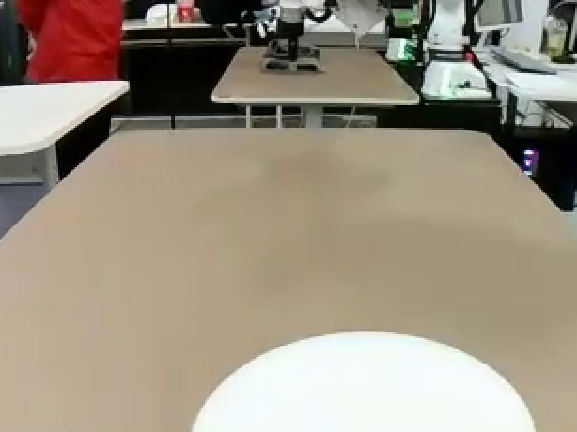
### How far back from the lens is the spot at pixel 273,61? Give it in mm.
About 2352 mm

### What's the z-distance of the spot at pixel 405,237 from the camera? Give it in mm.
About 643 mm

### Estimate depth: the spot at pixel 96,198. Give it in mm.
About 760 mm

